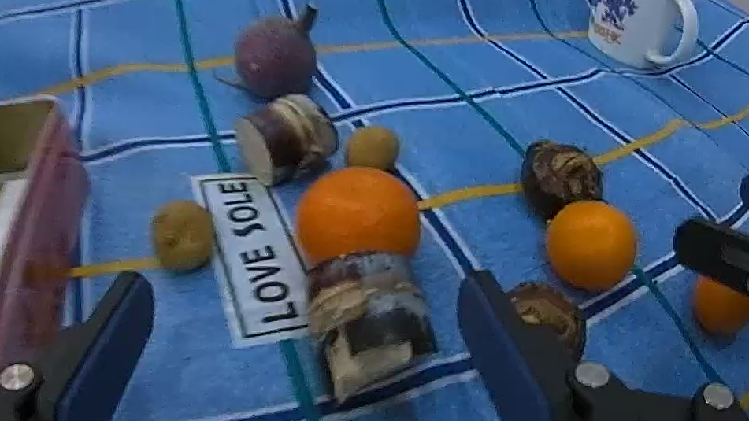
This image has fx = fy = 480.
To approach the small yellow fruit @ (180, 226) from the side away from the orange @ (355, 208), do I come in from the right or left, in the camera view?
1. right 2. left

2

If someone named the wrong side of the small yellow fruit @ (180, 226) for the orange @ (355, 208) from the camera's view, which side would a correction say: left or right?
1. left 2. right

2

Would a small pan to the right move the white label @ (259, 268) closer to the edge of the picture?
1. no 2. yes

2

